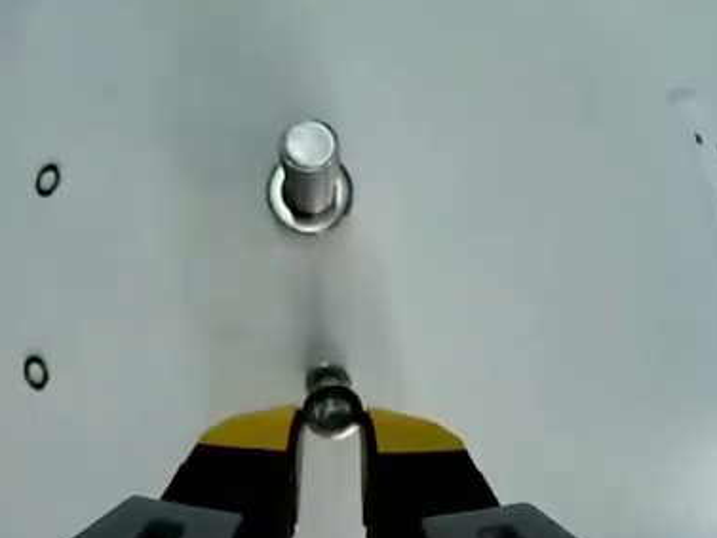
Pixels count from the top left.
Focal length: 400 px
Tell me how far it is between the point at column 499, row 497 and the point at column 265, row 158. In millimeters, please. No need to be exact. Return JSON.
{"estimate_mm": 204}

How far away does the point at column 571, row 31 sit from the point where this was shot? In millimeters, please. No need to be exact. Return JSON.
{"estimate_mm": 209}

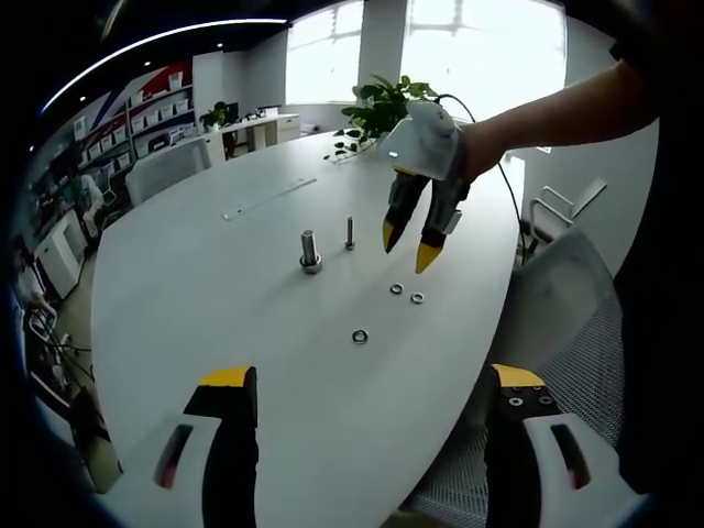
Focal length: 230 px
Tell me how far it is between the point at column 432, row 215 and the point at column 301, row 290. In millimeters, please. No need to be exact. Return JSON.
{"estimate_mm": 204}

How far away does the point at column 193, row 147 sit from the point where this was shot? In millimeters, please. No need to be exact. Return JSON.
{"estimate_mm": 727}

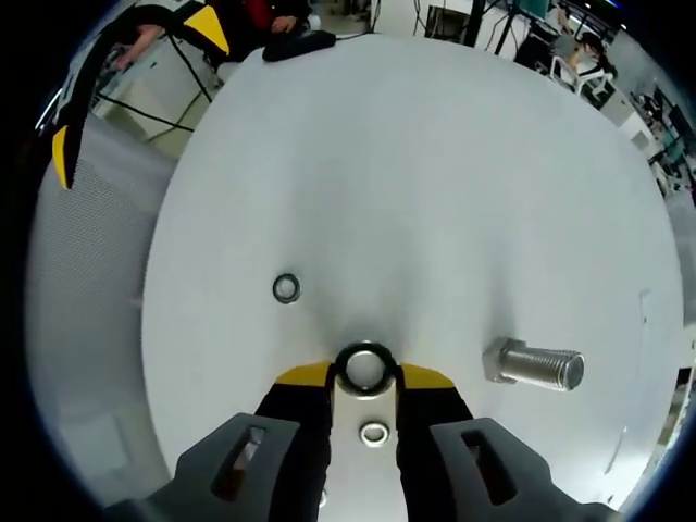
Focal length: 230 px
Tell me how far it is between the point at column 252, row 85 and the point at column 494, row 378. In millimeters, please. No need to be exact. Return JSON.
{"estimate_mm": 374}

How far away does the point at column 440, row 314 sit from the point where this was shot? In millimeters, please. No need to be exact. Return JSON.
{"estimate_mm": 129}

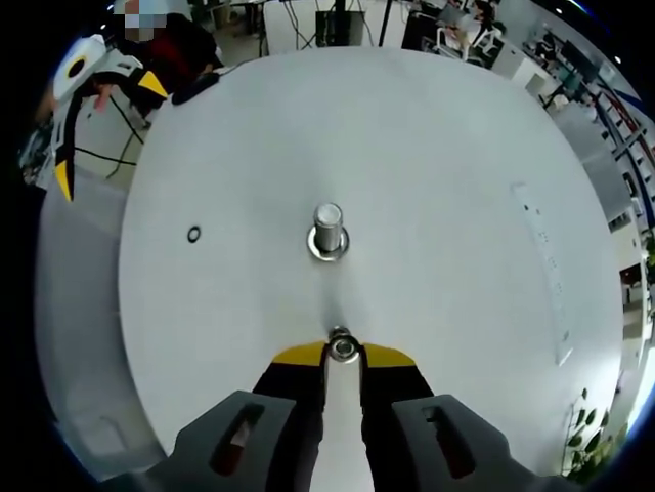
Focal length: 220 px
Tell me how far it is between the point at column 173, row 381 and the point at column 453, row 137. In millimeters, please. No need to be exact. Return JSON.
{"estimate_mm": 467}

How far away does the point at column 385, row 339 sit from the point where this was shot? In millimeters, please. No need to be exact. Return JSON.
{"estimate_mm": 175}

